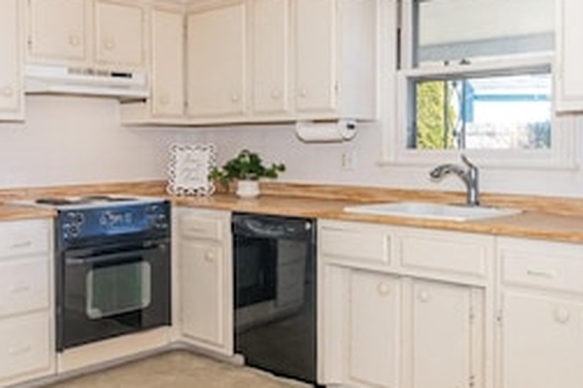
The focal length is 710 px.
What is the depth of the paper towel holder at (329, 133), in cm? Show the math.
Edge pixels: (294, 132), (357, 130)
Real size: about 35.8 cm
Size in pixels = sqrt((357 - 294)^2 + (132 - 130)^2) = 63 px
Depth = focal length * real size / size in pixels = 710 * 35.8 / 63 = 403.5 cm
